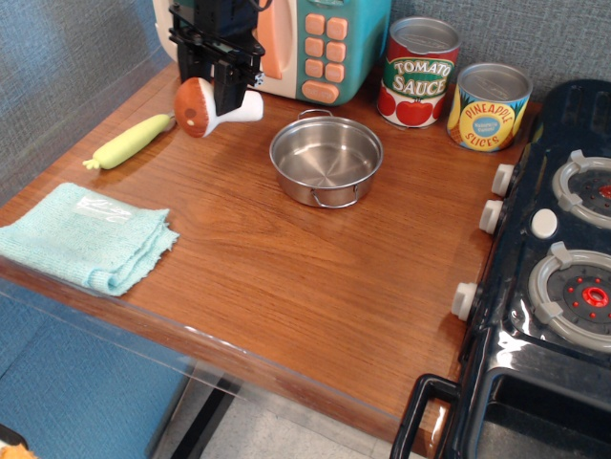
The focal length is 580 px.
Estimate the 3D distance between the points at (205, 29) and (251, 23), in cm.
3.9
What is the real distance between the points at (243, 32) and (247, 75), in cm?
3.6
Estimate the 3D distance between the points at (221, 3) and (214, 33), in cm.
2.5
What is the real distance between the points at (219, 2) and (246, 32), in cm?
3.8
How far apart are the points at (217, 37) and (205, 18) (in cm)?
1.7
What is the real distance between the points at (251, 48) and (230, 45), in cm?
1.7
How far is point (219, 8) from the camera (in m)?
0.435
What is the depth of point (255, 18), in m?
0.470
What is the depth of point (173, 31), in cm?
49.0
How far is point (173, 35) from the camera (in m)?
0.492
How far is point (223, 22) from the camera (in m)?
0.445
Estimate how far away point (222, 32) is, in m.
0.449
